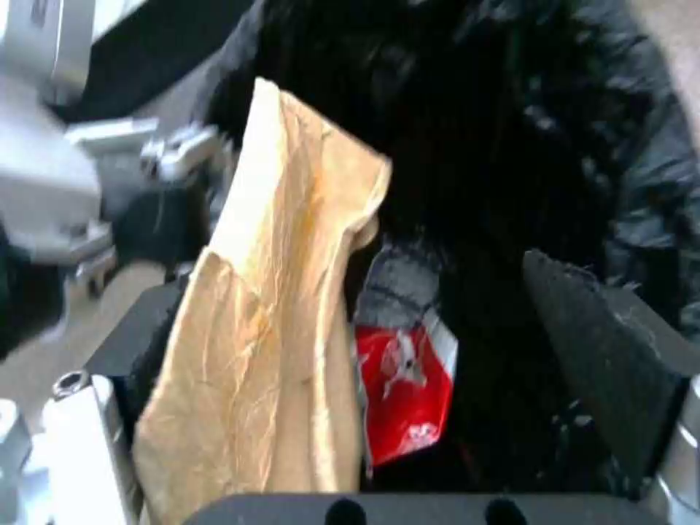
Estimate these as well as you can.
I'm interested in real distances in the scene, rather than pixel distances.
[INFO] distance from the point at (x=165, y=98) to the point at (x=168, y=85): 1.8 cm
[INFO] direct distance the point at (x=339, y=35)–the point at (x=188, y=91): 41.3 cm
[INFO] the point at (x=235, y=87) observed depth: 19.6 cm
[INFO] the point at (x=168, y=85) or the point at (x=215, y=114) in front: The point at (x=215, y=114)
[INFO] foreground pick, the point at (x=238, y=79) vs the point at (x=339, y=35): The point at (x=238, y=79)
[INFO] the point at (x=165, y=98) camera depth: 54.1 cm
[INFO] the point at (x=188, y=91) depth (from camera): 56.0 cm
